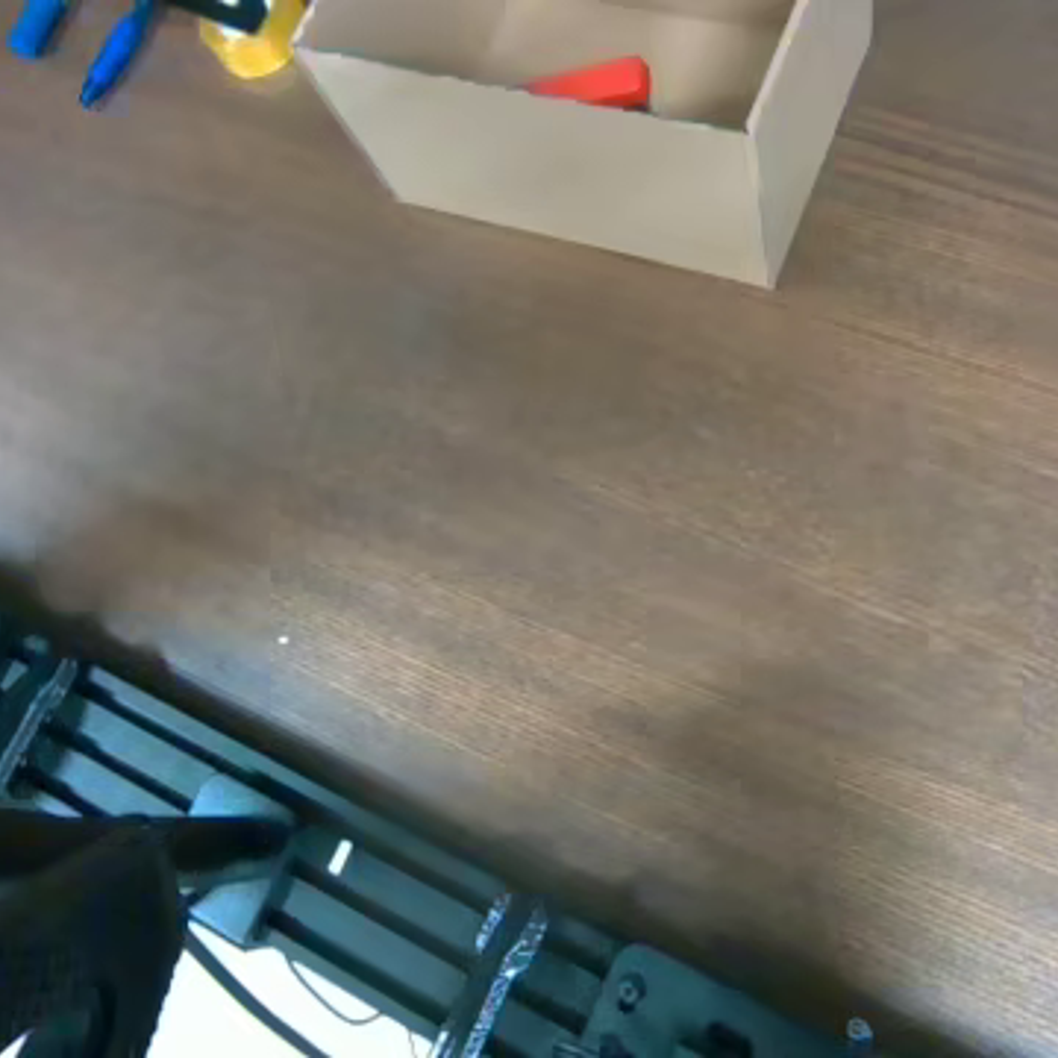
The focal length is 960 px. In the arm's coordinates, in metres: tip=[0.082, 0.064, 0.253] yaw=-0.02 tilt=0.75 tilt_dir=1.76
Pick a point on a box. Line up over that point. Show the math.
Box: at (677, 186)
Going straight down, the gripper lands at: (783, 834)
Gap right in the picture ≈ -0.028 m
Gap up in the picture ≈ 0.240 m
Picture right, in the arm's axes = (cos(yaw), sin(yaw)) = (cos(-0.02), sin(-0.02)) = (1.000, -0.020)
Picture up, in the arm's axes = (-sin(yaw), cos(yaw)) = (0.020, 1.000)
Move = gap right · picture right + gap up · picture up = -0.028 · (1.000, -0.020) + 0.240 · (0.020, 1.000) = (-0.023, 0.241) m
Goal = tip + move = (0.082, 0.064) + (-0.023, 0.241) = (0.059, 0.305) m
Distance to move = √((-0.023)² + 0.241²) = 0.242 m
Lined up before moving (within 0.02 m)? 0.242 ≥ 0.02, so no
